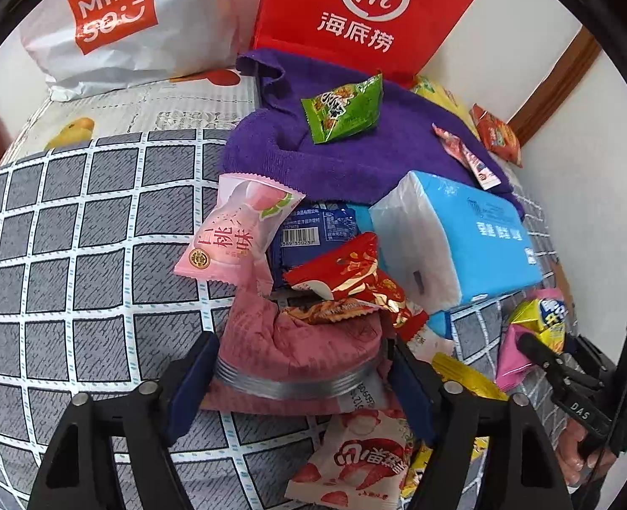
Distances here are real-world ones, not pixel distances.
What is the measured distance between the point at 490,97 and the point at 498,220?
53.1 cm

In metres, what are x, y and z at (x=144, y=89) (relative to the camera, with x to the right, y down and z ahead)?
(-0.171, -0.176, 0.185)

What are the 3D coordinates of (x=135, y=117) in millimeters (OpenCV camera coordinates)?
(-154, -125, 164)

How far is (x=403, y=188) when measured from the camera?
0.508 ft

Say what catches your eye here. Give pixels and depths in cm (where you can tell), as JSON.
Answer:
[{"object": "purple towel", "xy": [347, 160]}, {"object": "red bag", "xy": [368, 17]}, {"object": "grey checked sheet", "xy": [73, 270]}, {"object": "red foil packet", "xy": [355, 274], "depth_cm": 12.3}, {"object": "white bag", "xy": [136, 30]}, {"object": "green packet", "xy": [343, 110], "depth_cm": 19.5}]

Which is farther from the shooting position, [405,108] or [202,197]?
[405,108]

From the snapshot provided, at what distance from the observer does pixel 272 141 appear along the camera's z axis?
0.138 metres

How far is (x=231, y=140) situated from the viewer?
148mm

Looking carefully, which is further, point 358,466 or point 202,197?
point 202,197

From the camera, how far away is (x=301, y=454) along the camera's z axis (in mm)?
102

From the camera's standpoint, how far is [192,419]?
68mm

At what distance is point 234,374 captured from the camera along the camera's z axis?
0.089 m

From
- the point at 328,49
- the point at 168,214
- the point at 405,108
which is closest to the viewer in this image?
the point at 168,214

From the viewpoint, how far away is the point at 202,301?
12.4 cm

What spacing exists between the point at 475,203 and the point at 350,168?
9.1 cm

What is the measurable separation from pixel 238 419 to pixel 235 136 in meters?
0.161

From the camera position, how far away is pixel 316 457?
0.099 meters
